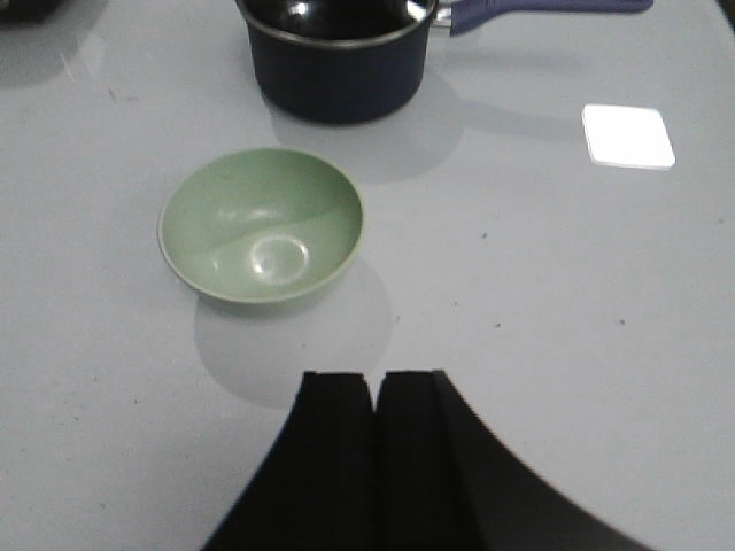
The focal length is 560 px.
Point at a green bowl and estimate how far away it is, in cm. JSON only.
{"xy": [261, 226], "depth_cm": 44.5}
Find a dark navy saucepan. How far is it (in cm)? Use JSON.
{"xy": [333, 60], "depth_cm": 44.9}
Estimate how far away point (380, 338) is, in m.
0.39
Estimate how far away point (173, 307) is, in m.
0.40
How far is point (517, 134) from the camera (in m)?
0.51
